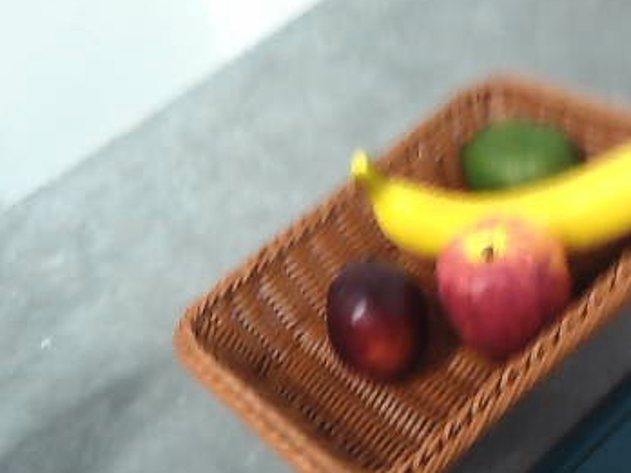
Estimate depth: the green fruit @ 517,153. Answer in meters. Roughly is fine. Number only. 0.49
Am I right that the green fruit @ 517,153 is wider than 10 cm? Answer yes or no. No
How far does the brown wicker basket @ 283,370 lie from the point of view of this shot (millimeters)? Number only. 502
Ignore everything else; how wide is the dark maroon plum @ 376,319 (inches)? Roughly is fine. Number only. 2
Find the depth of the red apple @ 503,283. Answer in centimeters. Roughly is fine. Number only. 41
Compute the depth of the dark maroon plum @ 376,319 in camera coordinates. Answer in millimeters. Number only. 433
